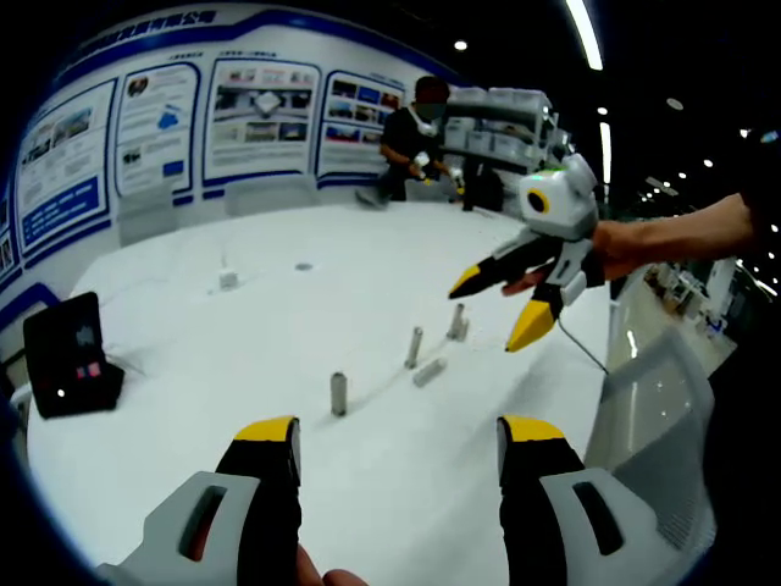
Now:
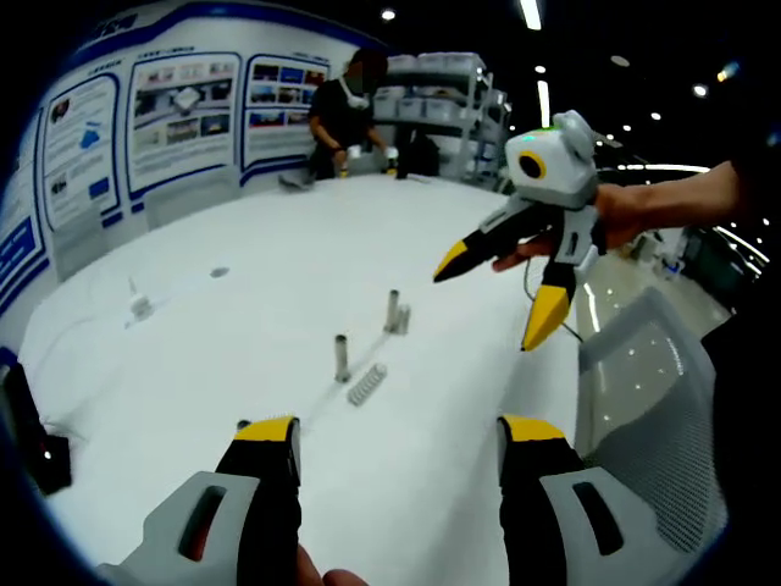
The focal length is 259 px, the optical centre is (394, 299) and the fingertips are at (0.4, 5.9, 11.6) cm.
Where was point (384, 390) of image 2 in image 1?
[441, 381]
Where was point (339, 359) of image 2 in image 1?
[412, 349]
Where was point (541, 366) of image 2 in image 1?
[569, 388]
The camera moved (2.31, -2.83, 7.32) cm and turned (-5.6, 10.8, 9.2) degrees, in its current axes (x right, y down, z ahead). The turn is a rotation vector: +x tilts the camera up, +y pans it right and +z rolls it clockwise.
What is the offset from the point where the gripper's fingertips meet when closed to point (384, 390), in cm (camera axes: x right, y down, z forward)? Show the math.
In image 1: (441, 381)
Lens distortion: small
Corrected for the turn = (441, 381) rotated by (5.6, -10.8, -9.2) degrees = (401, 348)
Disparity in y = 348 - 390 = -42 px
Pixels from centre = 348 - 299 = 49 px
Depth = (focal length * move down - pixels from centre * move ahead) / disparity = (259 * (-2.83) - 49 * 7.32) / (-42) = (-732.97 - 358.68) / (-42) = -1091.65 / (-42) = 26.0 cm
Right of the camera: about -1.1 cm
Down from the camera: about 9.6 cm
Offset = (right, down, depth) - fingertips = (-1.1, 9.6, 26.0) - (0.4, 5.9, 11.6) = (-1.5, 3.7, 14.4) cm
Between the fingers? no
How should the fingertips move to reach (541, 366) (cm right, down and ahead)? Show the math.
In image 1: (569, 388)
Lens distortion: too large to triangulate
Estimated depth: about 29.4 cm
Right of the camera: about 19.3 cm
Down from the camera: about 8.9 cm
Offset = (right, down, depth) - fingertips = (19.3, 8.9, 29.4) - (0.4, 5.9, 11.6) = (18.9, 3.0, 17.8) cm
Between the fingers? no
